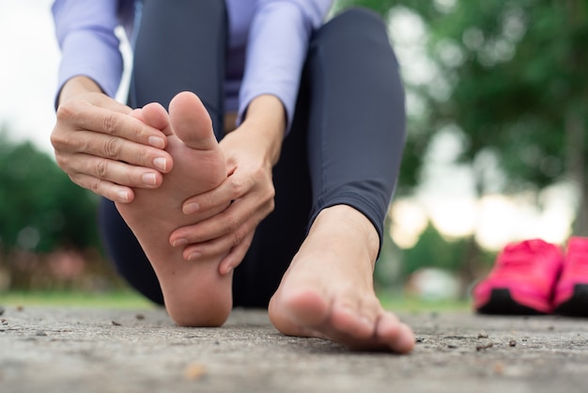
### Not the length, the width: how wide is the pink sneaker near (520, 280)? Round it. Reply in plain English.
To fit around the pink sneaker near (520, 280), the fingers should spread 0.1 metres.

